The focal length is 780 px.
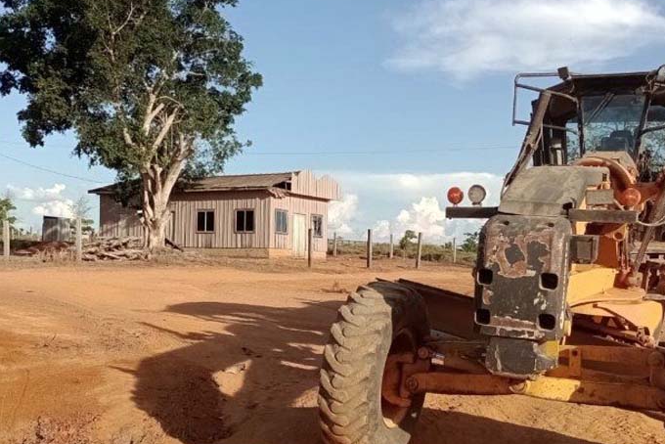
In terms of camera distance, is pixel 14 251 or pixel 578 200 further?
pixel 14 251

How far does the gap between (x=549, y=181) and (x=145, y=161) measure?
83.4 ft

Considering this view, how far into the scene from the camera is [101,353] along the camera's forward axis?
9.63 meters

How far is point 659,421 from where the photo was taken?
6.52 m

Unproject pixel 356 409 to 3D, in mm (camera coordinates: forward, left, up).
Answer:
(5083, -154, -1215)

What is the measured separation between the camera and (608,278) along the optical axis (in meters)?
6.08

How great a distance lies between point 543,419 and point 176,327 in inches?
254

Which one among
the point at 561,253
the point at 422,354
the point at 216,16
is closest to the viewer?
the point at 561,253

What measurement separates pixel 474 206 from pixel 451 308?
0.99 m

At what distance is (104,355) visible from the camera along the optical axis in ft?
31.2

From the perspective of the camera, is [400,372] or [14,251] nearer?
[400,372]

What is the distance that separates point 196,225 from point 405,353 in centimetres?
3117

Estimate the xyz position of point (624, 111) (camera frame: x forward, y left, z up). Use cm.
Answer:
(787, -291, 110)

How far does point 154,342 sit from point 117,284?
839 cm

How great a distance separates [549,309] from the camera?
447 centimetres

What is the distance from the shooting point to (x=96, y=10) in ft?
89.3

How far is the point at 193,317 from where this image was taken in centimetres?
1283

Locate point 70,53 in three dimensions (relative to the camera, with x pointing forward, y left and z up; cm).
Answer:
(2899, 978, 631)

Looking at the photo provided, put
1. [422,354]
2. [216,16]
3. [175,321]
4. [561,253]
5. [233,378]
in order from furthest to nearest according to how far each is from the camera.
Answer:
[216,16] > [175,321] > [233,378] > [422,354] > [561,253]

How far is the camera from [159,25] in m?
29.2

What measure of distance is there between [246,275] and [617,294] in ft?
62.1

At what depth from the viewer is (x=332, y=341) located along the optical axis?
519cm

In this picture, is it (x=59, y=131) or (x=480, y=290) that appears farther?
(x=59, y=131)
